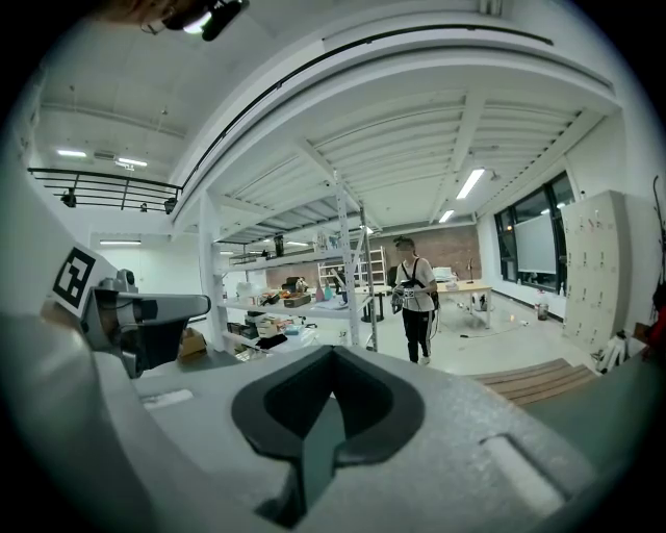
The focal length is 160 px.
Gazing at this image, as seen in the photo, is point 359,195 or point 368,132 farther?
point 359,195

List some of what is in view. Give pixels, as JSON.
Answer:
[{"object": "person", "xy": [413, 297]}]

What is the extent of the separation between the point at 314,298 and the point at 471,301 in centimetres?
355.9

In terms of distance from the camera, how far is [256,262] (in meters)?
1.362

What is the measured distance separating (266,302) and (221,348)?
123.7 centimetres

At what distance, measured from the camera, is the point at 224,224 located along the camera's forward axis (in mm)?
3667

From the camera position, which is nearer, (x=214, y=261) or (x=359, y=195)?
(x=214, y=261)

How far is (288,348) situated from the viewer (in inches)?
53.55

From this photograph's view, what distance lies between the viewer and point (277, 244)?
4.123 feet

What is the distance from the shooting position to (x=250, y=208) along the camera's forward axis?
286.6 cm

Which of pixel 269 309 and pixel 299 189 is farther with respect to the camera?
pixel 299 189

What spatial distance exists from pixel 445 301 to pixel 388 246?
8.329 feet

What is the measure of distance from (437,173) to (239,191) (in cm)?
362.5

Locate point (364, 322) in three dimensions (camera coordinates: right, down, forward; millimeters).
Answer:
(696, 1270, 3437)

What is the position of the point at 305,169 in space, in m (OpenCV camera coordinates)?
(-0.440, -1.491, 2.157)

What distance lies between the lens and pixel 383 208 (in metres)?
4.120

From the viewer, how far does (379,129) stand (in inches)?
58.19

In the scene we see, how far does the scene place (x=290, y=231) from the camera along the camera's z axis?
6.121 ft
